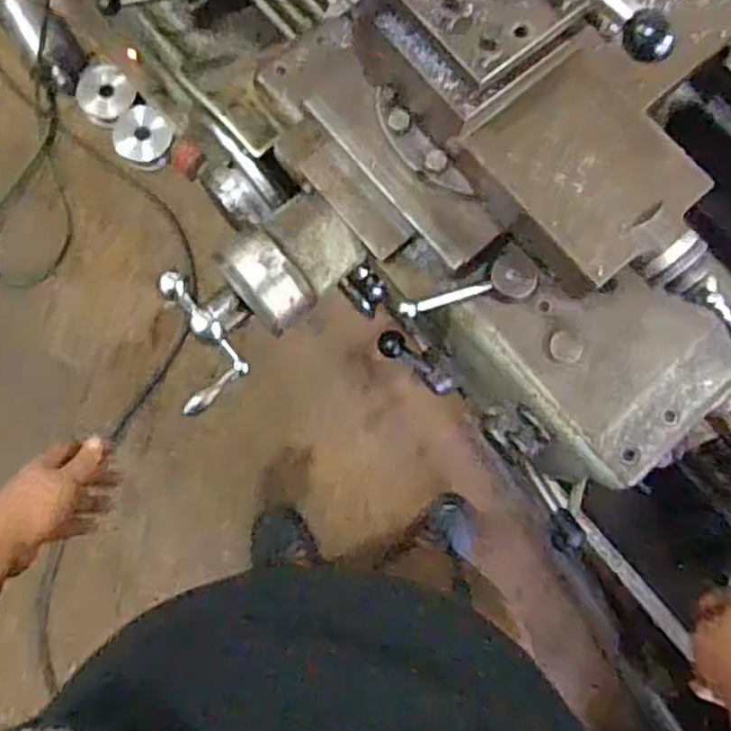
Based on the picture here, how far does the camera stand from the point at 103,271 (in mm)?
1416

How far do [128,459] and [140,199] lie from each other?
536mm

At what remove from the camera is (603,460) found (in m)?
0.657

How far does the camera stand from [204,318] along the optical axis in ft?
2.105

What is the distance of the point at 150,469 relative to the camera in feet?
4.545

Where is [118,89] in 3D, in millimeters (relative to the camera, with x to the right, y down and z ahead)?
(-521, -581, 1368)

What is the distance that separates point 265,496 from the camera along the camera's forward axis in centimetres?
140.7

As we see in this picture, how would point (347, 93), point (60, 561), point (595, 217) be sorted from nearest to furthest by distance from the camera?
point (595, 217) → point (347, 93) → point (60, 561)

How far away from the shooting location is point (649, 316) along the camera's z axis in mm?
658

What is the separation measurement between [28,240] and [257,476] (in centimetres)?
68.5

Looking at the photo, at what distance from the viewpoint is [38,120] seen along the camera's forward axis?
139.4 centimetres

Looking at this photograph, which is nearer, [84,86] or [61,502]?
[61,502]

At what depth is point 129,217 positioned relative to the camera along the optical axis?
1418 millimetres

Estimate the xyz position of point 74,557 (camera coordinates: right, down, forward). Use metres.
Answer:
(-0.538, 0.338, 1.339)

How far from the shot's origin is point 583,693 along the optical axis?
141.8cm

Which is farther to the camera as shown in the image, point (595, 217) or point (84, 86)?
point (84, 86)

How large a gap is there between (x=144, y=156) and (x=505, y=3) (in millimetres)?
1142

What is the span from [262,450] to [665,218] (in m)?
1.002

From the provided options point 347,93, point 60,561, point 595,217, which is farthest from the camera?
point 60,561

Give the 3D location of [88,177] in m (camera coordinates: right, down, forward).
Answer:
(-0.601, -0.410, 1.439)

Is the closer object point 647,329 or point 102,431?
point 647,329

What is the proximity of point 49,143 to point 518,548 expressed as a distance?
1.276 metres

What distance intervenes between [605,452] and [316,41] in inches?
19.23
